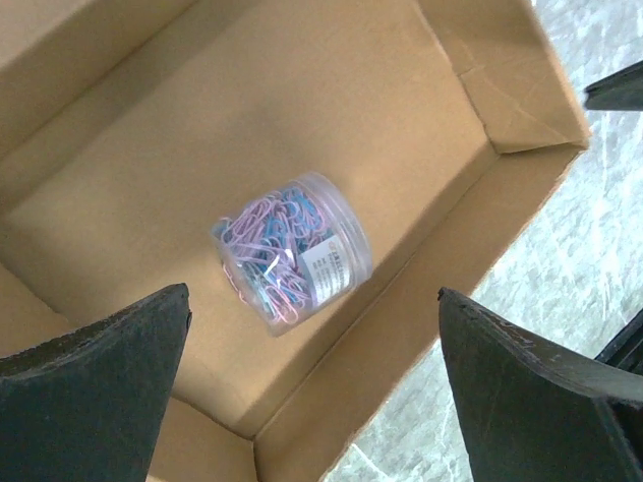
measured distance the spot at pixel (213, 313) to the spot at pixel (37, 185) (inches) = 3.8
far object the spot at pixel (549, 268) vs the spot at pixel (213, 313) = spot at pixel (549, 268)
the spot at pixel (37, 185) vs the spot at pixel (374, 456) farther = spot at pixel (374, 456)
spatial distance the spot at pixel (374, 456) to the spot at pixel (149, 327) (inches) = 8.3
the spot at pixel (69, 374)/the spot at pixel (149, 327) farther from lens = spot at pixel (149, 327)
